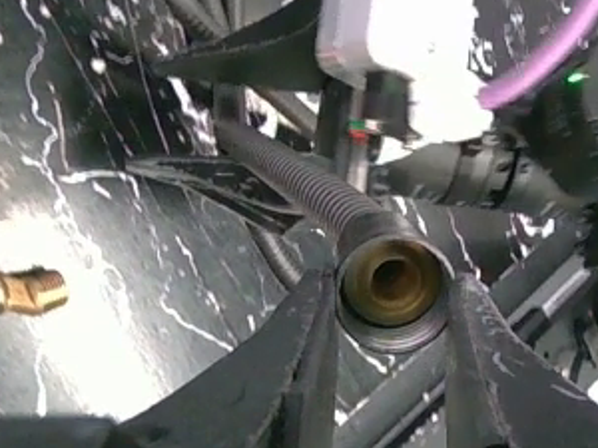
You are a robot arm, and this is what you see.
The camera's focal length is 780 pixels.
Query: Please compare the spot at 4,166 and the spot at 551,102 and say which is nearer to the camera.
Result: Pretty sure it's the spot at 551,102.
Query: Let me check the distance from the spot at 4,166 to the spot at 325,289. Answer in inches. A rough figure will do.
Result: Roughly 12 inches in a straight line.
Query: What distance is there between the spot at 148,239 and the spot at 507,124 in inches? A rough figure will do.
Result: Roughly 8 inches.
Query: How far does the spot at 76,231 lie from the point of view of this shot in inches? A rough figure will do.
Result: Its depth is about 16 inches.
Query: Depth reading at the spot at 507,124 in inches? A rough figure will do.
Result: Looks like 12 inches.
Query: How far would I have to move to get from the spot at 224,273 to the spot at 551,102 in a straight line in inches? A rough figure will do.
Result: Looks like 9 inches.
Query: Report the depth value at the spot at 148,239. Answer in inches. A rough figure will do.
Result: 17 inches from the camera.
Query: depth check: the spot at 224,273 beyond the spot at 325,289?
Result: yes
